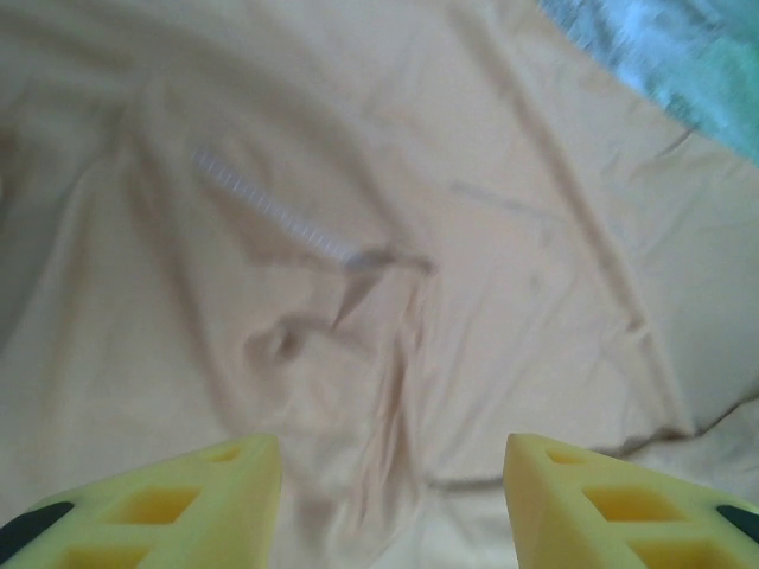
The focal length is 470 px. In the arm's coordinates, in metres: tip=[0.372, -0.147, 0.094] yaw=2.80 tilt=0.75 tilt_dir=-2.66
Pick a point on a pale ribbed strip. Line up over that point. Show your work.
Pale ribbed strip: at (273, 215)
Spot straight below the gripper: (270, 403)
Gap right in the image ≈ -0.001 m
Gap up in the image ≈ 0.065 m
Image right, in the arm's axes = (cos(yaw), sin(yaw)) = (cos(2.80), sin(2.80)) = (-0.942, 0.335)
Image up, in the arm's axes = (-sin(yaw), cos(yaw)) = (-0.335, -0.942)
Move = gap right × image right + gap up × image up = -0.001 × (-0.942, 0.335) + 0.065 × (-0.335, -0.942) = (-0.021, -0.062) m
New position = tip + move = (0.372, -0.147) + (-0.021, -0.062) = (0.351, -0.209) m
Length of the move = √((-0.021)² + (-0.062)²) = 0.065 m
Lined up before the move (within 0.02 m)? 0.065 ≥ 0.02, so no
